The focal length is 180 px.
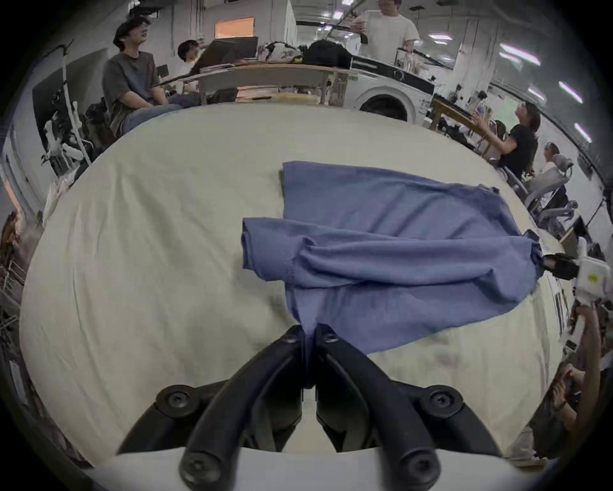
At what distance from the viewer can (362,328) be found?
136 mm

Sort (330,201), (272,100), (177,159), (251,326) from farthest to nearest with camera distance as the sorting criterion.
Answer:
(272,100) → (177,159) → (330,201) → (251,326)

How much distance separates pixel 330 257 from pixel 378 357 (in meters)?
0.097

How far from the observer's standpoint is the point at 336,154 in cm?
31.1

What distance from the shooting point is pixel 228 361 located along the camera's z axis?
124 millimetres

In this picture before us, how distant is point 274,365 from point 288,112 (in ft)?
2.152

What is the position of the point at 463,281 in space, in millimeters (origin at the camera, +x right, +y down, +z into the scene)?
(189, 43, 164)

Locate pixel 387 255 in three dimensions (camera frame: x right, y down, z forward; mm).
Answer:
(78, 9, 164)

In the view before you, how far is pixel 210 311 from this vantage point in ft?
0.468

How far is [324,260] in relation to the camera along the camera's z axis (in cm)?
15.1

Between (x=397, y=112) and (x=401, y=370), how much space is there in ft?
4.403

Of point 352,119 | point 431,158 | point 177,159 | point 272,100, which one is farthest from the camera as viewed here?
point 272,100

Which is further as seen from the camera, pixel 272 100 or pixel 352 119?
pixel 272 100

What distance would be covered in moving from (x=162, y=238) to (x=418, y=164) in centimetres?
50.8

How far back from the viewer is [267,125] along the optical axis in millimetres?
385

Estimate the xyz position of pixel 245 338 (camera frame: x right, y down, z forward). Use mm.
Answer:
(-52, 79, 137)

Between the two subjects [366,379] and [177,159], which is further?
[177,159]

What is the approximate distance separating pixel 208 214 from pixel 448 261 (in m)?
0.296

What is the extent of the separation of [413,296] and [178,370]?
0.228 metres

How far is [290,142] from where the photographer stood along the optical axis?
325 millimetres

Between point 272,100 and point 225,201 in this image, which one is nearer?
point 225,201

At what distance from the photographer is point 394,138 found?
444mm

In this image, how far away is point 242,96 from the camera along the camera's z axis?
1145mm
